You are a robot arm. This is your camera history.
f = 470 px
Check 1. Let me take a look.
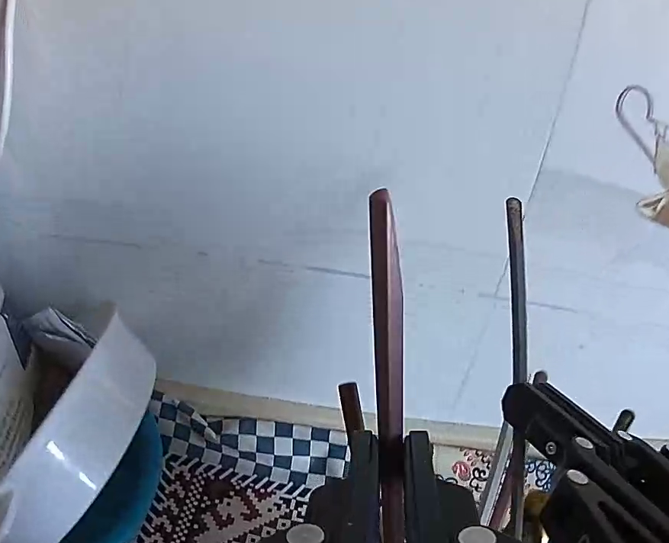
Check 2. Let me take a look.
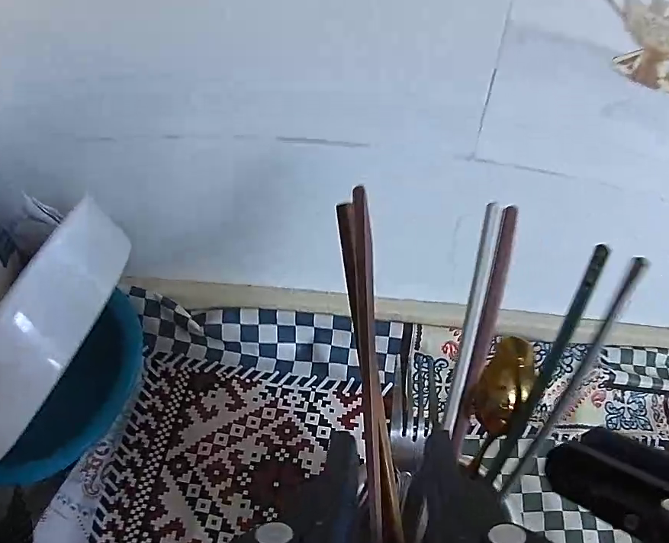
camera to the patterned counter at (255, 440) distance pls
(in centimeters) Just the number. 31.3
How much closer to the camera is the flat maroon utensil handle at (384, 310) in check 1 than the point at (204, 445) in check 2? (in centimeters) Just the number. 17.2
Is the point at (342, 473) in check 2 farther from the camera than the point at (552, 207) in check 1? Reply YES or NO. NO
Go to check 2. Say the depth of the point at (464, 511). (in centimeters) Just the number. 7.9
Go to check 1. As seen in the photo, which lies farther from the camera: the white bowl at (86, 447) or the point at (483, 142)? point at (483, 142)
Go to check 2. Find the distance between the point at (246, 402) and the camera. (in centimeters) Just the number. 33.7
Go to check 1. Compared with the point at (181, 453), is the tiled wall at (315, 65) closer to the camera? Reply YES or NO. YES
